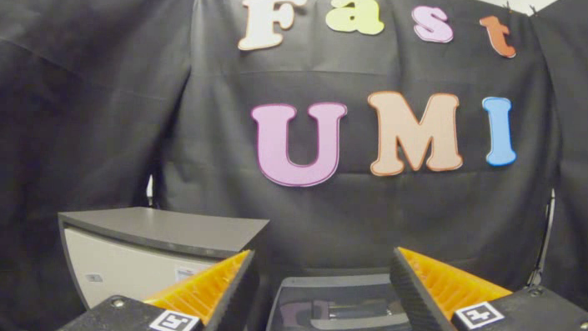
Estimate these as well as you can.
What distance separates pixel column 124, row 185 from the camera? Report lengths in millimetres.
The camera is 664 millimetres from pixel column 124, row 185.
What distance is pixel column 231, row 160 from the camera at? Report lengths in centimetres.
It's roughly 84.4 centimetres from the lens.
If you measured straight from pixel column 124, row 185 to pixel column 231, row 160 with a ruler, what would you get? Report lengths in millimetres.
Roughly 346 millimetres in a straight line.
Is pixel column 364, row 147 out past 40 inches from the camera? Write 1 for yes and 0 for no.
0
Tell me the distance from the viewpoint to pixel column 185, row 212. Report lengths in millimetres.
822 millimetres.
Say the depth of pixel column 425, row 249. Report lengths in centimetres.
It's roughly 78.2 centimetres from the lens.
